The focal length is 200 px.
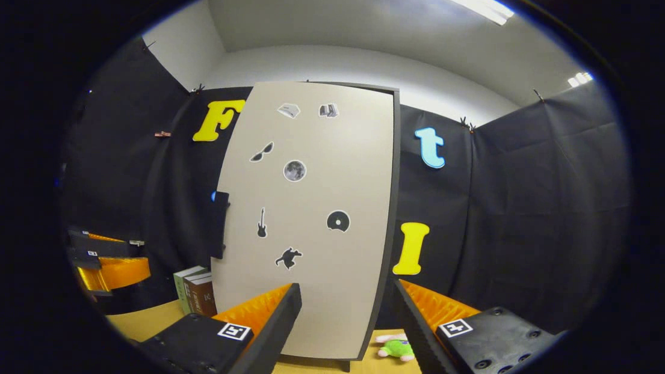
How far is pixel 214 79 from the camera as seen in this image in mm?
966

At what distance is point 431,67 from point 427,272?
189.0 cm

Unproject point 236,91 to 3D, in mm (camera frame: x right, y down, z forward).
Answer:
(-607, -681, 960)

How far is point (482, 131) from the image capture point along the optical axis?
94.7 cm

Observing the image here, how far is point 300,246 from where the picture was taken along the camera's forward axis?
0.365 m

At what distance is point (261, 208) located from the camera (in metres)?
0.384

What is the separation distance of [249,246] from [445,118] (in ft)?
4.491

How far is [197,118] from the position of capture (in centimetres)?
89.4

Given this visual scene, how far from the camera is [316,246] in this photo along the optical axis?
0.363 meters

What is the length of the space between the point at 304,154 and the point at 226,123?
80.1 centimetres

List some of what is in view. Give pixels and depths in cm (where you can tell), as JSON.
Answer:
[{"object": "green plush toy", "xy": [396, 348]}, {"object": "door", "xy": [318, 264], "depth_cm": 35.5}, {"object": "handle", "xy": [219, 225], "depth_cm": 35.5}]

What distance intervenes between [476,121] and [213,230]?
174.6cm

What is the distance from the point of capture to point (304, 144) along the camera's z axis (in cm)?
41.2

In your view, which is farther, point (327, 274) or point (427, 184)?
point (427, 184)

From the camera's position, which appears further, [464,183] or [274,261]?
[464,183]

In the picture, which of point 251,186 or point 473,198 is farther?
point 473,198

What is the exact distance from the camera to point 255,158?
0.405 meters

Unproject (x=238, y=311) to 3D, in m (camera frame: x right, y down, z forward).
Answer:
(-0.060, 0.086, 0.085)
